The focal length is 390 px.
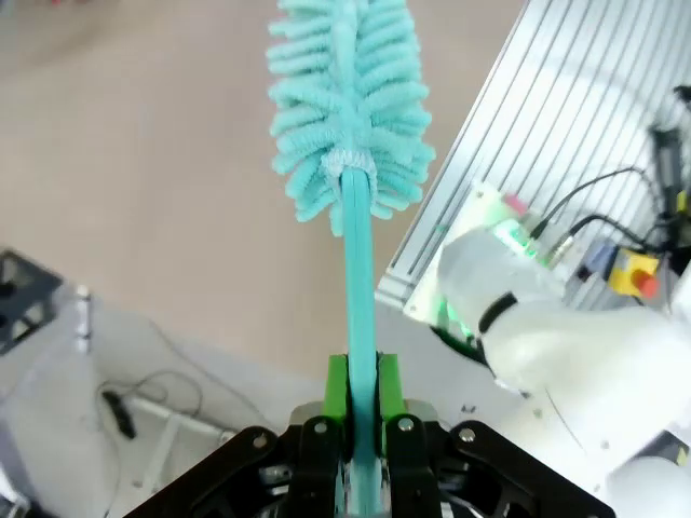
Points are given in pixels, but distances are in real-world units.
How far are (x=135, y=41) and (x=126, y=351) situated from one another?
1624mm

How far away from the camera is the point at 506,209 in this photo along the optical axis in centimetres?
54.7

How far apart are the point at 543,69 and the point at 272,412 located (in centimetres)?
170.3

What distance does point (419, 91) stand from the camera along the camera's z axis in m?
0.13

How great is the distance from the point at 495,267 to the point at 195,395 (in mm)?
1630

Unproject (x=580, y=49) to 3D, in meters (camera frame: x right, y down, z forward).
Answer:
(0.347, -0.329, 0.456)

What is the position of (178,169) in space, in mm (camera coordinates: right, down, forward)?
(-187, -105, 390)

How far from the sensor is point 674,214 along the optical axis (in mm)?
534

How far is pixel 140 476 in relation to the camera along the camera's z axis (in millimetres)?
2021

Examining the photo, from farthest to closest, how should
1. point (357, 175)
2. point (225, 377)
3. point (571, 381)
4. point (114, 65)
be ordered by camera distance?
point (225, 377) → point (114, 65) → point (571, 381) → point (357, 175)

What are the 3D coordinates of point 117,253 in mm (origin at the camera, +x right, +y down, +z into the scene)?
(-291, -17, 430)

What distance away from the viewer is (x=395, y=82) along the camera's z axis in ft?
0.44

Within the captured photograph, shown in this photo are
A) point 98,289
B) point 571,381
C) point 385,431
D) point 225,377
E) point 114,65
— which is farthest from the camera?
point 225,377

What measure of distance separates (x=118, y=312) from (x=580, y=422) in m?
1.72

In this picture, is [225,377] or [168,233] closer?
[168,233]

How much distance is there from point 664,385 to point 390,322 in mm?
1264

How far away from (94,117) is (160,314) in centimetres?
26.2

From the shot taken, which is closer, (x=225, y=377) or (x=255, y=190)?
(x=255, y=190)

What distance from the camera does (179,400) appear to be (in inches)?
67.11

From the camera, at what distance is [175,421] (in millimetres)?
1693

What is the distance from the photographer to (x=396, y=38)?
0.13 m

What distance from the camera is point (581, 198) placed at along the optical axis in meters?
0.55

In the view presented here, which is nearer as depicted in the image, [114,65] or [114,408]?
[114,65]
